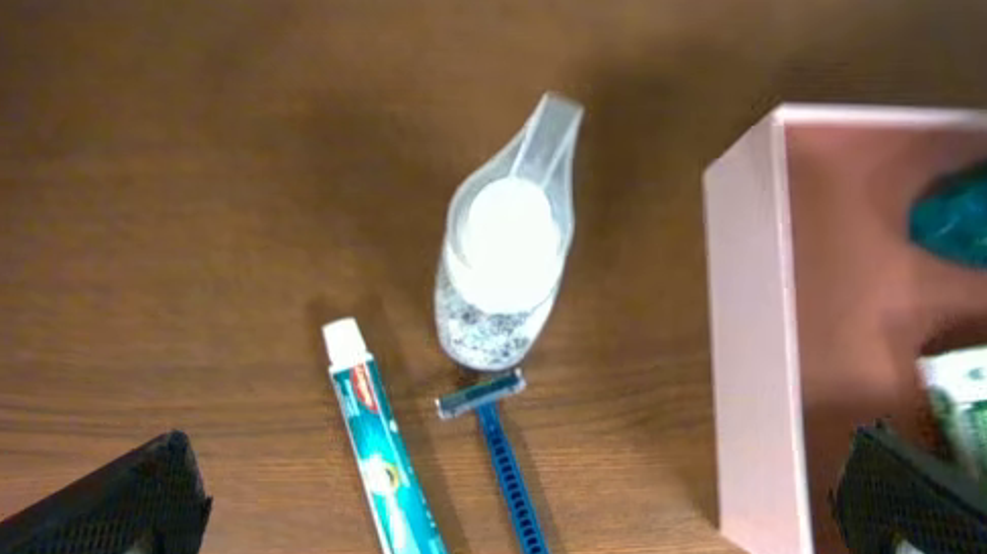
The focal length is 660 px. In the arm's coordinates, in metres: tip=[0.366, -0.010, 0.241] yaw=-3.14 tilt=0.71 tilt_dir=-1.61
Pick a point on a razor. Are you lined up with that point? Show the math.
Razor: pixel (486, 398)
Spot straight below the gripper: (501, 420)
Offset right in the image ≈ -0.008 m
Offset up in the image ≈ 0.010 m
Image right, in the arm's axes = (cos(yaw), sin(yaw)) = (cos(-3.14), sin(-3.14)) = (-1.000, -0.002)
Image up, in the arm's axes = (-sin(yaw), cos(yaw)) = (0.002, -1.000)
Move = offset right × image right + offset up × image up = -0.008 × (-1.000, -0.002) + 0.010 × (0.002, -1.000) = (0.008, -0.010) m
New position = tip + move = (0.366, -0.010) + (0.008, -0.010) = (0.374, -0.020) m
Distance to move = √(0.008² + (-0.010)²) = 0.013 m
Lined up (within 0.02 m)? 0.013 < 0.02, so yes
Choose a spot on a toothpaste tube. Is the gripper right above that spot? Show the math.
Toothpaste tube: pixel (384, 477)
Spot straight below the gripper: (501, 420)
Offset right in the image ≈ -0.055 m
Offset up in the image ≈ -0.027 m
Image right, in the arm's axes = (cos(yaw), sin(yaw)) = (cos(-3.14), sin(-3.14)) = (-1.000, -0.002)
Image up, in the arm's axes = (-sin(yaw), cos(yaw)) = (0.002, -1.000)
Move = offset right × image right + offset up × image up = -0.055 × (-1.000, -0.002) + (-0.027) × (0.002, -1.000) = (0.055, 0.027) m
New position = tip + move = (0.366, -0.010) + (0.055, 0.027) = (0.421, 0.017) m
Distance to move = √(0.055² + 0.027²) = 0.061 m
Lined up (within 0.02 m)? 0.061 ≥ 0.02, so no
